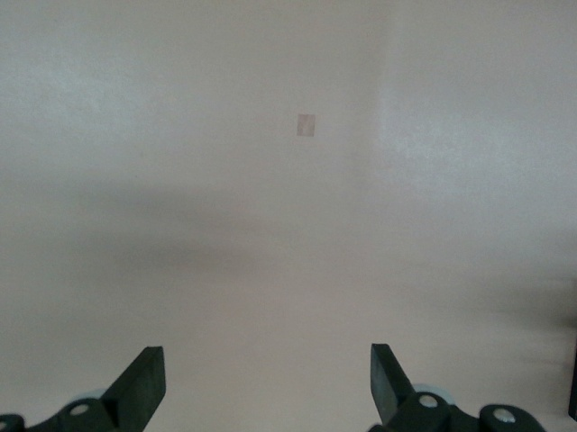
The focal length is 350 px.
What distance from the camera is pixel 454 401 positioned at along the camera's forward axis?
545mm

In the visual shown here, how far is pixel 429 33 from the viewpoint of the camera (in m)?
0.465

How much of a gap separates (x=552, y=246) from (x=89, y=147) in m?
0.684

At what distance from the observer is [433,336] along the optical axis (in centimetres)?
53.0

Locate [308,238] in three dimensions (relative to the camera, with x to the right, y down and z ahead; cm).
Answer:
(2.5, 2.6, 50.9)

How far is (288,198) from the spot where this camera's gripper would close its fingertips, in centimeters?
34.9

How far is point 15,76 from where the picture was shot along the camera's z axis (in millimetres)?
479

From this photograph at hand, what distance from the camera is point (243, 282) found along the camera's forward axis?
1.706 feet

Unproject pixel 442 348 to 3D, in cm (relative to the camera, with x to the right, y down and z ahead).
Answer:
(23.2, 19.8, 53.3)

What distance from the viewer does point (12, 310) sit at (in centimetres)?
53.0

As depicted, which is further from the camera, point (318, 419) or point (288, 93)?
point (318, 419)

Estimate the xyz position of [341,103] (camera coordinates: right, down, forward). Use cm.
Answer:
(6.9, -16.1, 48.0)

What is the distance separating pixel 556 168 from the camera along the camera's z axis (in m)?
0.491

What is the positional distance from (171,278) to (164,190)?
0.132m

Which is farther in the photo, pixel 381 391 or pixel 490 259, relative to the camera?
pixel 490 259

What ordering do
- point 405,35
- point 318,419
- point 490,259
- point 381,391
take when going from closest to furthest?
point 381,391
point 405,35
point 490,259
point 318,419

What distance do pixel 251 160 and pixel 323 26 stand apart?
0.204 metres

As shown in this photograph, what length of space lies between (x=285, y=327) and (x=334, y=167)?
0.817ft

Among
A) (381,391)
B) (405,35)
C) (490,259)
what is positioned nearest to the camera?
(381,391)

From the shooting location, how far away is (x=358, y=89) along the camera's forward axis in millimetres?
477

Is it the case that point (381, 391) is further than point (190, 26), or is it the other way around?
point (190, 26)

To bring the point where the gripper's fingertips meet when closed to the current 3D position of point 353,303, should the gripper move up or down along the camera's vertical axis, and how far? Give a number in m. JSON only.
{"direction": "down", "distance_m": 0.064}

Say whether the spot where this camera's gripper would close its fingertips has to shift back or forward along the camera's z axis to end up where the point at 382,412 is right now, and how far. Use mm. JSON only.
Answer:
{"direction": "back", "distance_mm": 34}

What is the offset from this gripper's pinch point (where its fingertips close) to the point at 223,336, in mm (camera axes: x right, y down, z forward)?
(-94, 116, 369)

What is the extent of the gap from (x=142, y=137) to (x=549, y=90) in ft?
1.859

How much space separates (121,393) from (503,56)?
56.7 centimetres

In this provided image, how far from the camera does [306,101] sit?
0.480 m
